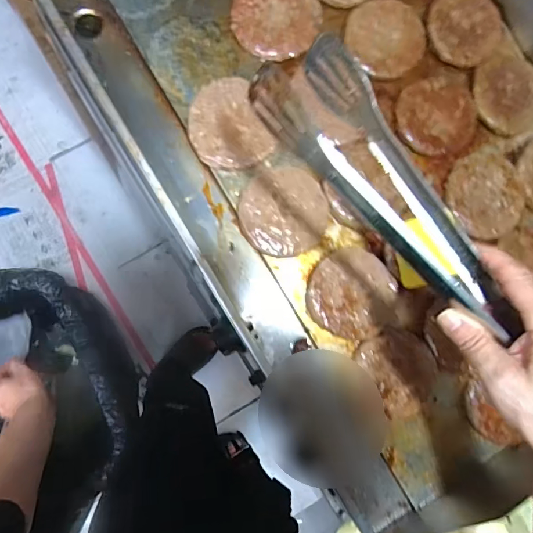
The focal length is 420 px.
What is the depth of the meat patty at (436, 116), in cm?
48.8
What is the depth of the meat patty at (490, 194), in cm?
49.1
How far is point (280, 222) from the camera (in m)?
0.460
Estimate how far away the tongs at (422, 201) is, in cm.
30.3
